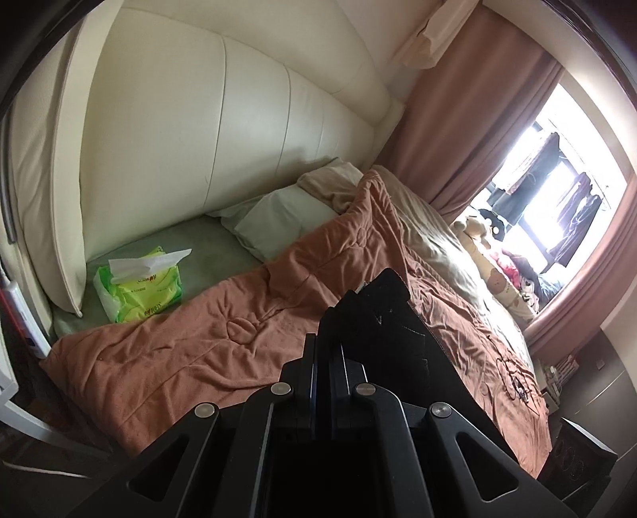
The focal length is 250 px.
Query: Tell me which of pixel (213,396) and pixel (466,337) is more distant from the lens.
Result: pixel (466,337)
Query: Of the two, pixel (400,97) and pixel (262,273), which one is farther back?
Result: pixel (400,97)
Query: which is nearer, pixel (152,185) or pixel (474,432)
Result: pixel (474,432)
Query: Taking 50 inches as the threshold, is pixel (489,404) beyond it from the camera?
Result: No.
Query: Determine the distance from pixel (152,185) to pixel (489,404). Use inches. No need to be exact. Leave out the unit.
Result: 41
